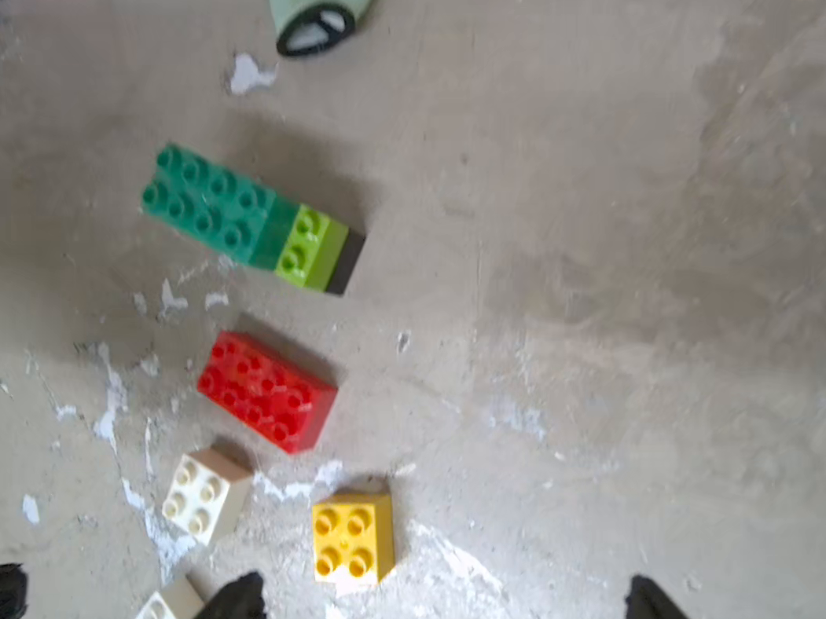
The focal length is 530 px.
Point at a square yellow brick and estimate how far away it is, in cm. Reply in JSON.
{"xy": [352, 518], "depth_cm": 23.3}
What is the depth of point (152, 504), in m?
0.294
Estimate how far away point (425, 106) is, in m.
0.265
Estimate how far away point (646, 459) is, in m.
0.222
